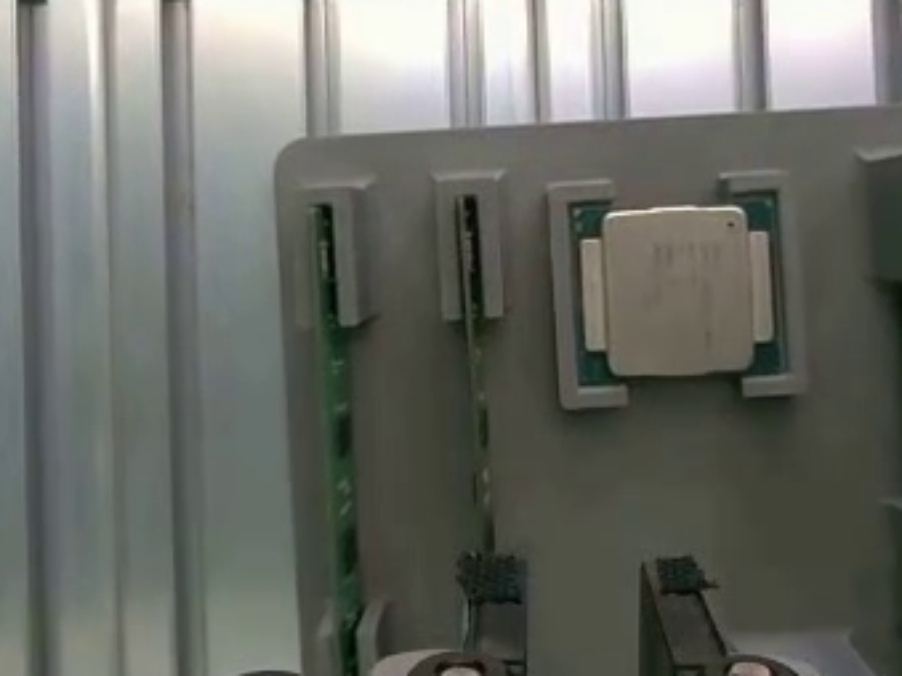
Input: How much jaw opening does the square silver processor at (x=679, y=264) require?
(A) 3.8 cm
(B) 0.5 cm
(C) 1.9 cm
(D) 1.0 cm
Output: (A) 3.8 cm
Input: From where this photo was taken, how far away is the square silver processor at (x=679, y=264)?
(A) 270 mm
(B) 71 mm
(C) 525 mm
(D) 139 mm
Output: (A) 270 mm
